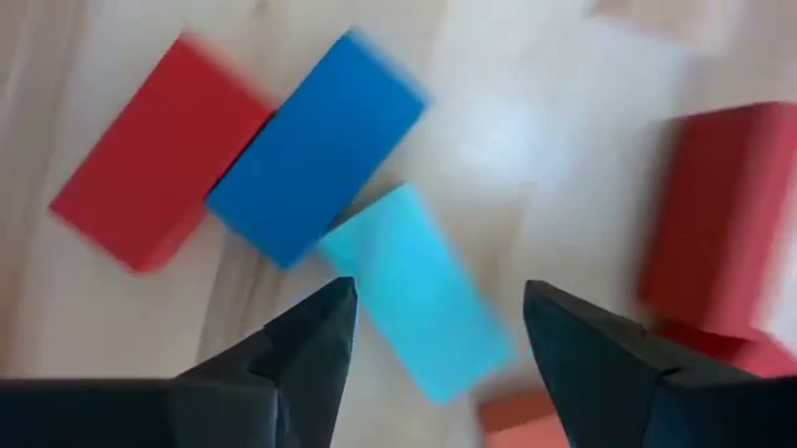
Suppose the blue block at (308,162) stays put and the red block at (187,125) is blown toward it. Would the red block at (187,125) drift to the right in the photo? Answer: yes
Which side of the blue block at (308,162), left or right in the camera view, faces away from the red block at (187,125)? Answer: right
